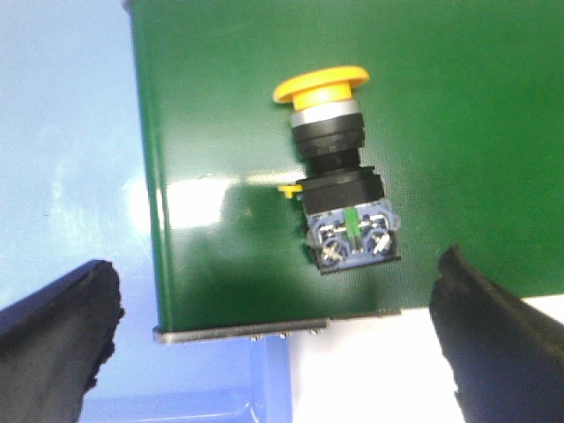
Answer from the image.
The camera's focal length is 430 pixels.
Taking 100mm as the threshold, is pixel (304, 14) beyond it from the camera? Answer: Yes
camera to pixel (503, 328) distance pls
Answer in millimeters. A rough figure will do. Answer: 78mm
Please compute the straight-line distance between pixel (352, 195) and pixel (174, 363). Answer in millimeters. A rough figure will do. Answer: 164mm
Estimate the true distance between pixel (166, 56) and pixel (544, 368). Answer in millimeters. A rough figure will do. Answer: 179mm
Pixel (504, 333) is how far from the camera? Answer in millimeters. A rough figure will do. Answer: 78mm
How far from the camera would you say pixel (352, 195) is? Answer in millimeters. A rough figure will do. Answer: 174mm
Looking at this photo, what's the depth of pixel (544, 368)? Answer in millimeters. A rough figure will do. Answer: 68mm
How much more distant than pixel (166, 56) is pixel (174, 363)? Answer in millimeters. A rough figure will do. Answer: 69mm
